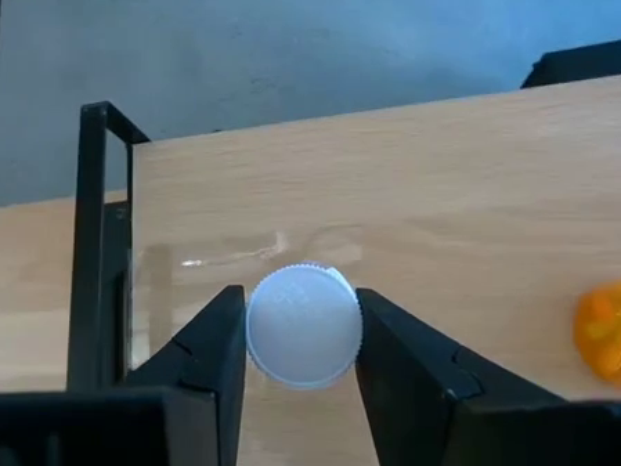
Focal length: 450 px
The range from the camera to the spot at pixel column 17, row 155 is 1291 mm.
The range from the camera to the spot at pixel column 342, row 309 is 99 mm.
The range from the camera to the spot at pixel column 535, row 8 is 1303 mm.
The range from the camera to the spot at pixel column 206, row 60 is 1319 mm.
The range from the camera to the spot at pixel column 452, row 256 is 174 mm.
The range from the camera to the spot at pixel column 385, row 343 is 87 mm.
